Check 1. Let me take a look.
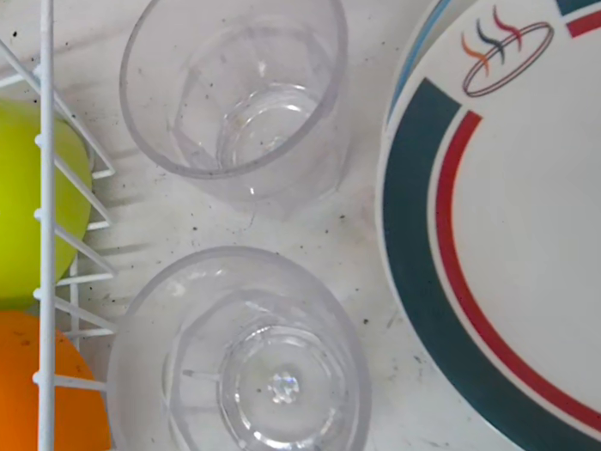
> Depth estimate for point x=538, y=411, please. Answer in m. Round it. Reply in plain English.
In this image, the depth of point x=538, y=411 is roughly 0.20 meters.
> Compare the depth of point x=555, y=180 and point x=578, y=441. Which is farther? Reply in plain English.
From the camera's viewpoint, the farther of point x=555, y=180 and point x=578, y=441 is point x=555, y=180.
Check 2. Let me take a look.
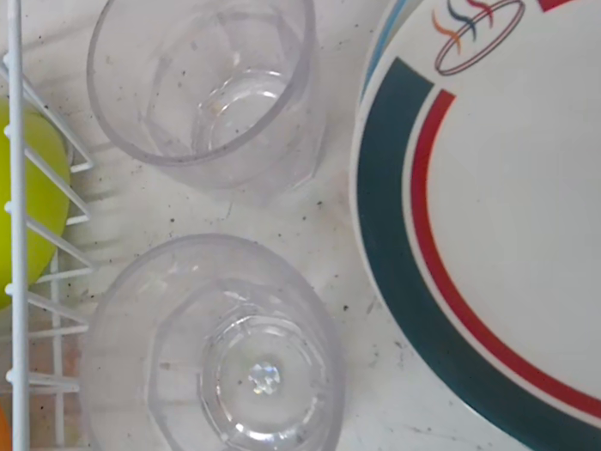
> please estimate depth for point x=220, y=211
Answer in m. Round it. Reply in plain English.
In camera coordinates, point x=220, y=211 has a depth of 0.28 meters.
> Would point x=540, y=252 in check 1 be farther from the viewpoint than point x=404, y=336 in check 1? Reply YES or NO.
NO
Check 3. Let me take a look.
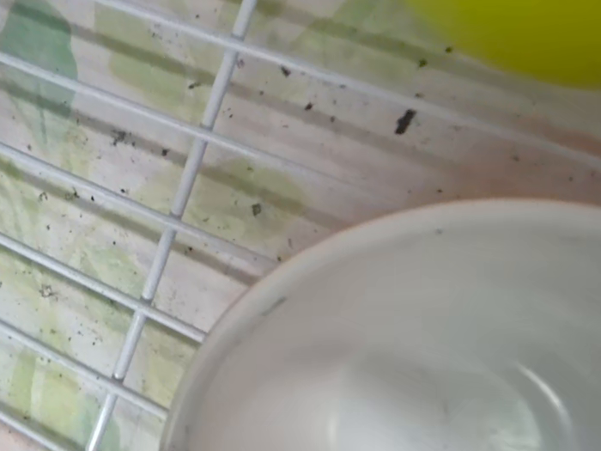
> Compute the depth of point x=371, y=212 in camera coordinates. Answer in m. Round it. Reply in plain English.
The distance between the lens and point x=371, y=212 is 0.19 meters.
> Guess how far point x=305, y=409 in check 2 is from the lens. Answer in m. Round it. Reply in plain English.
Point x=305, y=409 in check 2 lies at roughly 0.25 meters from the camera.
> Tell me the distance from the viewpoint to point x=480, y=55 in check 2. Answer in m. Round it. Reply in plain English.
From the lens, point x=480, y=55 in check 2 is about 0.24 meters away.
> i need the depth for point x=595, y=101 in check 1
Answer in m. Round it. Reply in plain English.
The image puts point x=595, y=101 in check 1 at a depth of 0.24 meters.
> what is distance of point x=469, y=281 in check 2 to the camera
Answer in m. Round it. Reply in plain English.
From where the picture was taken, point x=469, y=281 in check 2 is about 0.22 meters away.
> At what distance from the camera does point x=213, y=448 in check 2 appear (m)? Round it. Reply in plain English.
The estimated depth of point x=213, y=448 in check 2 from the camera is 0.24 meters.
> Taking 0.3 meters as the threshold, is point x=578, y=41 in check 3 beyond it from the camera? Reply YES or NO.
NO
